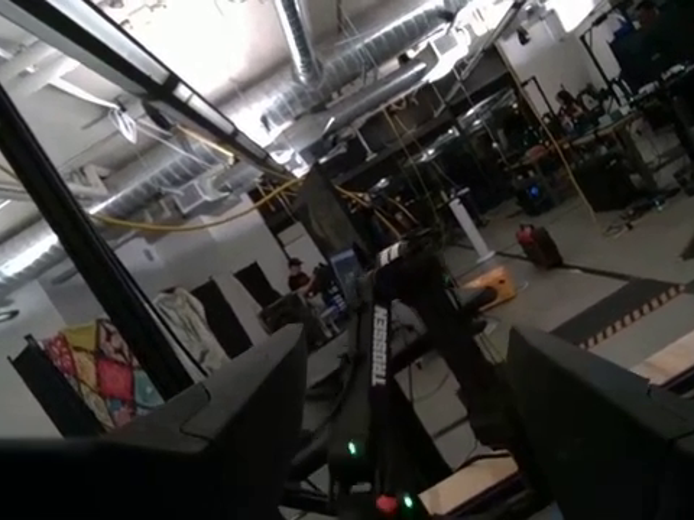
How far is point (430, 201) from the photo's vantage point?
17.952ft

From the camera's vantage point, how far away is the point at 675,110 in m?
3.919

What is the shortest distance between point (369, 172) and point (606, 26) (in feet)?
9.405

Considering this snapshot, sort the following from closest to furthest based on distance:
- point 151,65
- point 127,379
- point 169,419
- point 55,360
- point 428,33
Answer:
1. point 169,419
2. point 151,65
3. point 55,360
4. point 127,379
5. point 428,33

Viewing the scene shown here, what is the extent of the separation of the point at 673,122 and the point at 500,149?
173.0 centimetres

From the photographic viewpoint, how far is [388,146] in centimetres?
550.4

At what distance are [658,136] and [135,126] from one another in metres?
4.646

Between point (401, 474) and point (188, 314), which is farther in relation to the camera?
point (188, 314)

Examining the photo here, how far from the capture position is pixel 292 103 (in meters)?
4.635

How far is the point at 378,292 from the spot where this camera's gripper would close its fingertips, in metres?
0.459

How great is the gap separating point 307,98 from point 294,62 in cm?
52.1

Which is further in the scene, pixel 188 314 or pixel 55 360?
pixel 188 314

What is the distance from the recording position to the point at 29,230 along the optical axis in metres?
4.431

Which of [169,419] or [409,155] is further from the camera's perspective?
[409,155]

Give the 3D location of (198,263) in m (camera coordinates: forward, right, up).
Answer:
(5.402, -1.679, -0.042)

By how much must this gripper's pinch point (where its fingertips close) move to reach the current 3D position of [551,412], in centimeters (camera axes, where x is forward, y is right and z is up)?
(-2.4, 2.2, -0.9)

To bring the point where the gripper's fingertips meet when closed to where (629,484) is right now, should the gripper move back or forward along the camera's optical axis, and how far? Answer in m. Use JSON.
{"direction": "back", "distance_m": 0.045}

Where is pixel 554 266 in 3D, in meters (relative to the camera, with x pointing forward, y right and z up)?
(4.144, 1.876, -0.059)

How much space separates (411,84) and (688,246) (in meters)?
3.391

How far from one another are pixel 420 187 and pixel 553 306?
251.0cm

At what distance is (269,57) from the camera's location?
412.3cm

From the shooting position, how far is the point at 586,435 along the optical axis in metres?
0.074

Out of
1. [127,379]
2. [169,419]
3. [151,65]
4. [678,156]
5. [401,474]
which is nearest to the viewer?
[169,419]

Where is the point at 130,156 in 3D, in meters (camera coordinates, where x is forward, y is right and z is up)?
(4.494, -2.033, 0.974)

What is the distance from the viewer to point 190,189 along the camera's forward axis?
17.036 feet

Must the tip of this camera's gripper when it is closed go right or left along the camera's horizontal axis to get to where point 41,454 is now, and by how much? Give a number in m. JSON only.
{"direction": "left", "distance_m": 0.038}

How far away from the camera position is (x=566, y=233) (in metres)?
4.827
